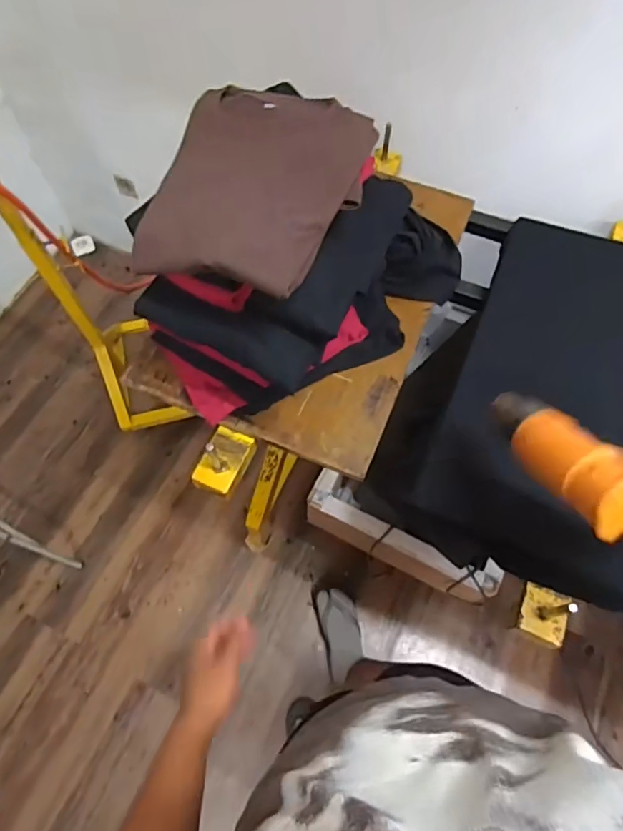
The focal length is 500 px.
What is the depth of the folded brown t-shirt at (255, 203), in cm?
57.2
